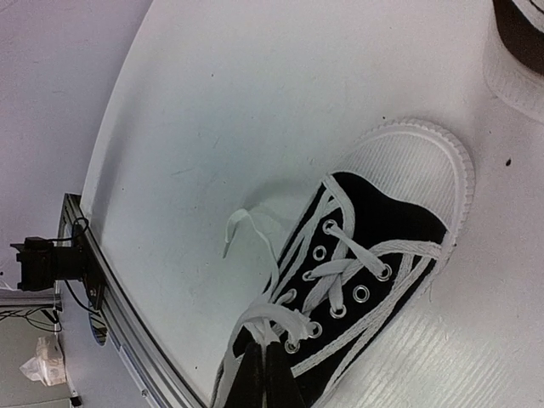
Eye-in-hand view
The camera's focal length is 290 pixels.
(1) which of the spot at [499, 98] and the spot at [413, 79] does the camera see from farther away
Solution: the spot at [413, 79]
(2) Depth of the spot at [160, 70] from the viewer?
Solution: 394 mm
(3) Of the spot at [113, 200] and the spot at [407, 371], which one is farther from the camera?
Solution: the spot at [113, 200]
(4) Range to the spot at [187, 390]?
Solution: 287 mm
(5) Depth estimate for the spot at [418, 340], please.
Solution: 157 mm
